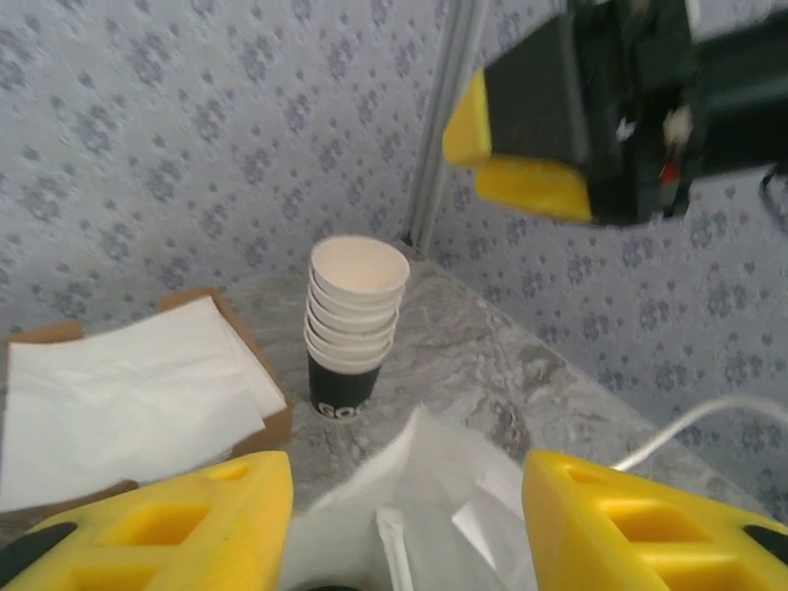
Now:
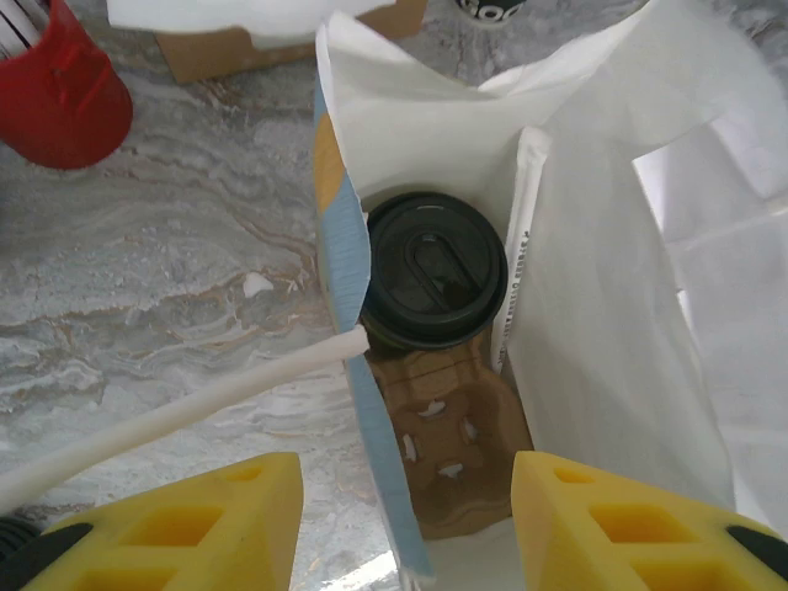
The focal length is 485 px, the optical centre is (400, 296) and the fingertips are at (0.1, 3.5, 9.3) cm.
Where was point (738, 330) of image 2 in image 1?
out of view
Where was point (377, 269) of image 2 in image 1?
out of view
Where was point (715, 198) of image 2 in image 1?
[512, 533]
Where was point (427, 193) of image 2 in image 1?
[326, 587]
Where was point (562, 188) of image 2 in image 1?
[421, 551]
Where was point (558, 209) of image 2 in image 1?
[426, 571]
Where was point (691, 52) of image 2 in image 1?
[450, 441]
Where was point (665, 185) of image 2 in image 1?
[482, 530]
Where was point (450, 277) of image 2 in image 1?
out of view
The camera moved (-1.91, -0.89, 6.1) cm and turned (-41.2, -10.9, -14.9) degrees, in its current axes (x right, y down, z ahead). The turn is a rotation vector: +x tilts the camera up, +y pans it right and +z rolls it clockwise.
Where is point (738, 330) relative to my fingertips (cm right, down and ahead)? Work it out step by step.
Match in image 1: out of view, so can't triangulate
Depth by eye: about 15.7 cm
Right of the camera: about 11.1 cm
Down from the camera: about 1.1 cm
Offset = (right, down, depth) - fingertips = (11.1, 1.1, 15.7) - (0.1, 3.5, 9.3) = (11.0, -2.4, 6.4) cm
Would the fingertips close on that exact spot? no
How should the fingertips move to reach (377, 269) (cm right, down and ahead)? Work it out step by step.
Match in image 1: out of view, so can't triangulate
Depth by eye: about 24.8 cm
Right of the camera = (x - centre x) * depth / focal length = (377 - 400) * 24.8 / 485 = -1.2 cm
Down from the camera = (y - centre y) * depth / focal length = (269 - 296) * 24.8 / 485 = -1.4 cm
Offset = (right, down, depth) - fingertips = (-1.2, -1.4, 24.8) - (0.1, 3.5, 9.3) = (-1.3, -4.9, 15.5) cm
Would the fingertips close on that exact spot? no
